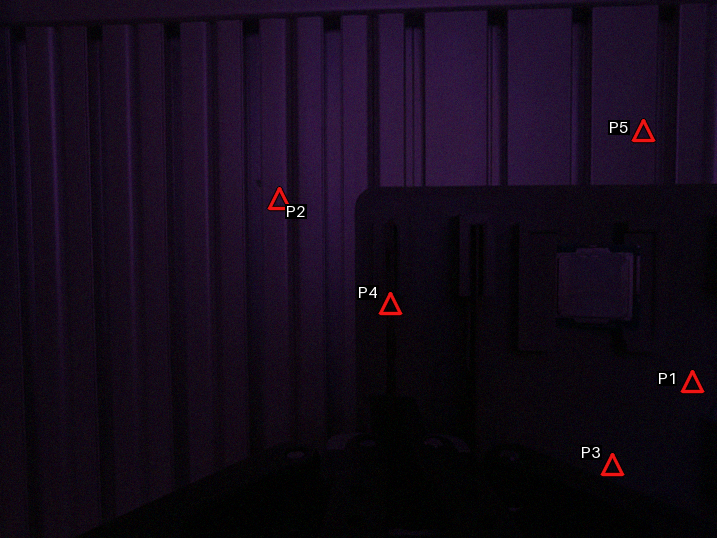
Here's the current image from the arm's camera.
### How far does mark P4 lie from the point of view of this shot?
0.202 m

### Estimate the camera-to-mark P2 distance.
0.216 m

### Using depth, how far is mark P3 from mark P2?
0.203 m

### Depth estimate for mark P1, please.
0.203 m

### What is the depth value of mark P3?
0.207 m

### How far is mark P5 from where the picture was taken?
0.205 m

